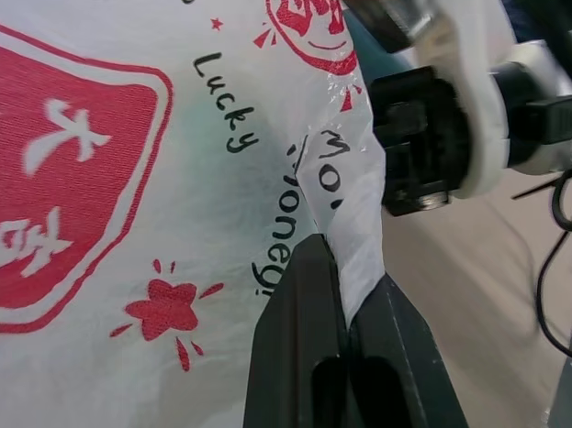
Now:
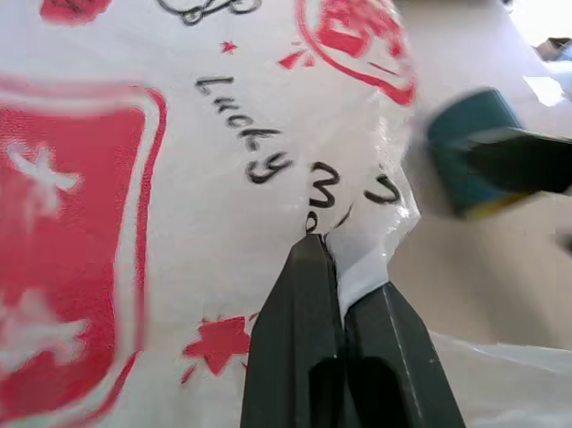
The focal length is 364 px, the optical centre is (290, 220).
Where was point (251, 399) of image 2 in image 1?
on the gripper
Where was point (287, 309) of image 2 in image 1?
on the gripper
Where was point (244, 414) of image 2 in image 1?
on the gripper
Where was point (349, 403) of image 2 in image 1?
on the gripper
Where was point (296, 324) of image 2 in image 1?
on the gripper
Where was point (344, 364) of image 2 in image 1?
on the gripper
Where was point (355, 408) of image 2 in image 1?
on the gripper
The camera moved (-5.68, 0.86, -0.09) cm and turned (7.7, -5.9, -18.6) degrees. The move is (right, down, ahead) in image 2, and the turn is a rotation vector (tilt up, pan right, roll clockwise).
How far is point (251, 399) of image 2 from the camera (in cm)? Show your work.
Match in image 1: it moves with the camera, so can't triangulate
Estimated depth ≈ 5.8 cm
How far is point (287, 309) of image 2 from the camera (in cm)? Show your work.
Match in image 1: it moves with the camera, so can't triangulate
Estimated depth ≈ 6.7 cm
